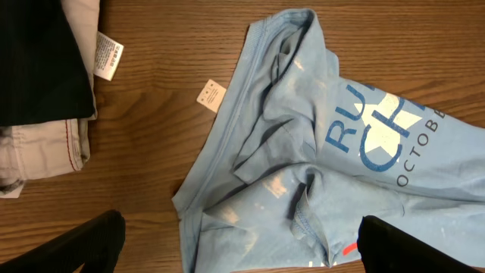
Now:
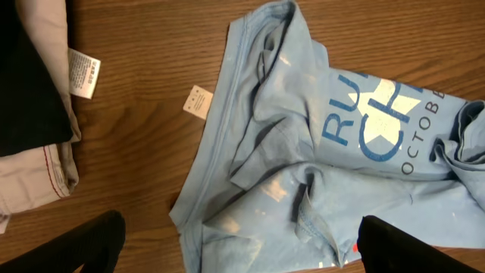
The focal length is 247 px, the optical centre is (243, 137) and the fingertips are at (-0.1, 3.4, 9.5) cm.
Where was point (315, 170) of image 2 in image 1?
[316, 172]
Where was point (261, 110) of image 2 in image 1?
[271, 109]
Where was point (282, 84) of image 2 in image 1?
[293, 87]
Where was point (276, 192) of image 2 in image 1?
[276, 188]
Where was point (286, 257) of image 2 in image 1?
[279, 252]
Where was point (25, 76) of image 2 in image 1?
[59, 52]
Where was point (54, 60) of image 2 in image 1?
[84, 40]
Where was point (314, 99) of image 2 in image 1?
[321, 105]
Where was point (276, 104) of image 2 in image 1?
[285, 105]
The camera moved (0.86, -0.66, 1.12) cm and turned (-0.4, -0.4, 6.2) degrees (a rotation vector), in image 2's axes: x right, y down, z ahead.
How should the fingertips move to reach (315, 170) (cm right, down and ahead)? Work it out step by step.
Match in image 1: (316, 172)
Lens distortion: small
Without the rotation = (316, 172) rotated by (0.4, 0.4, -6.2) degrees = (321, 162)
Shift in y = 162 - 170 = -8 px, too small to triangulate
Depth: about 22.2 cm
Right of the camera = (x - centre x) * depth / focal length = (315 - 243) * 22.2 / 247 = 6.5 cm
Down from the camera = (y - centre y) * depth / focal length = (170 - 137) * 22.2 / 247 = 3.0 cm
Offset = (right, down, depth) - fingertips = (6.5, 3.0, 22.2) - (-0.1, 3.4, 9.5) = (6.6, -0.4, 12.7) cm
Would the fingertips close on that exact spot? no
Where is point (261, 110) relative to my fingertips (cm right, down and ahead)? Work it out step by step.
Match in image 1: (271, 109)
Lens distortion: small
Without the rotation = (271, 109) rotated by (0.4, 0.4, -6.2) degrees = (269, 104)
Shift in x = 269 - 261 = 8 px, too small to triangulate
Depth: about 23.3 cm
Right of the camera = (x - centre x) * depth / focal length = (261 - 243) * 23.3 / 247 = 1.7 cm
Down from the camera = (y - centre y) * depth / focal length = (110 - 137) * 23.3 / 247 = -2.5 cm
Offset = (right, down, depth) - fingertips = (1.7, -2.5, 23.3) - (-0.1, 3.4, 9.5) = (1.8, -5.9, 13.8) cm
Would the fingertips close on that exact spot? no
